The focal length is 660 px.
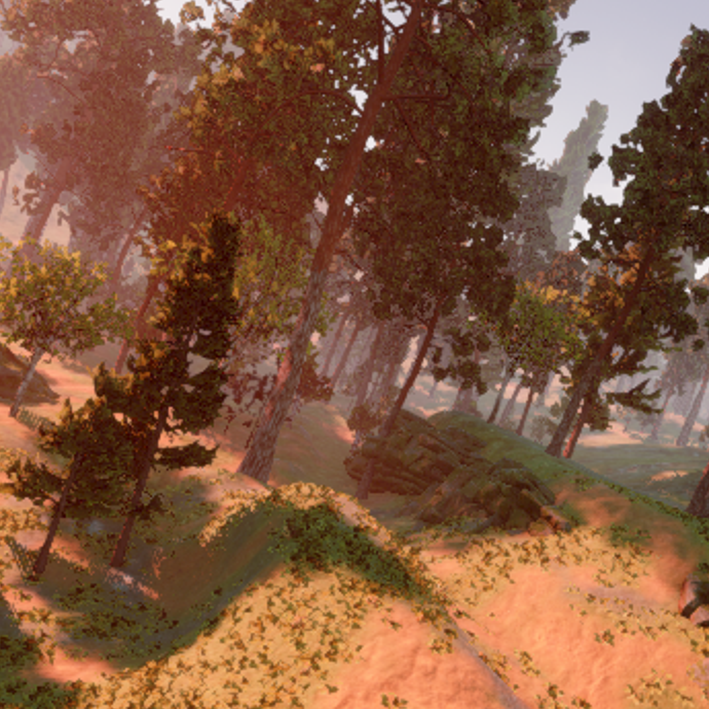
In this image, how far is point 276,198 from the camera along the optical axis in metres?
60.2

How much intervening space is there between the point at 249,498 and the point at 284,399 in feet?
28.1

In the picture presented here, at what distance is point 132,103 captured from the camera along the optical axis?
7064 centimetres

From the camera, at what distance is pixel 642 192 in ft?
134

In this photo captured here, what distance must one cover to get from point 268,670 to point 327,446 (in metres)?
42.2

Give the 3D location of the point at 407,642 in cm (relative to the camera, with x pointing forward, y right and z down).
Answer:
(2116, 180, 943)

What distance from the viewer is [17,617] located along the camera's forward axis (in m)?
24.3

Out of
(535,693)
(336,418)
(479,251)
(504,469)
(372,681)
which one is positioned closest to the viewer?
(372,681)

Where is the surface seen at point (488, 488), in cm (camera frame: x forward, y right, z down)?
(3554, 745, 739)

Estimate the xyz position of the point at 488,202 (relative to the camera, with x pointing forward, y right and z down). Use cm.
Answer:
(4610, 956, -1067)

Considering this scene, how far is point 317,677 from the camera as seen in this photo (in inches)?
778

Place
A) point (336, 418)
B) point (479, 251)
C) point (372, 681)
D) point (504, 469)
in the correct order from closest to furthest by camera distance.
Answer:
point (372, 681) → point (504, 469) → point (479, 251) → point (336, 418)

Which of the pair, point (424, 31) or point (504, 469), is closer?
point (504, 469)

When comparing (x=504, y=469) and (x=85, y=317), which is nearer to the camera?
(x=504, y=469)

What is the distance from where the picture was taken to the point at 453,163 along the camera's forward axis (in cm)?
4556

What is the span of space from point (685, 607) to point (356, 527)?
1349 centimetres

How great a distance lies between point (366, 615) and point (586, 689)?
28.6 ft

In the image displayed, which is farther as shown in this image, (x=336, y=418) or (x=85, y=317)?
(x=336, y=418)

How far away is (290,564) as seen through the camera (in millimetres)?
24581

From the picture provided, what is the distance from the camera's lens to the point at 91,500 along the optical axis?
86.1 feet

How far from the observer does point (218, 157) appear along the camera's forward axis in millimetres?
46331

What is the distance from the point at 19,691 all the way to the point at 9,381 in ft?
87.8

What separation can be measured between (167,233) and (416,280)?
22860mm
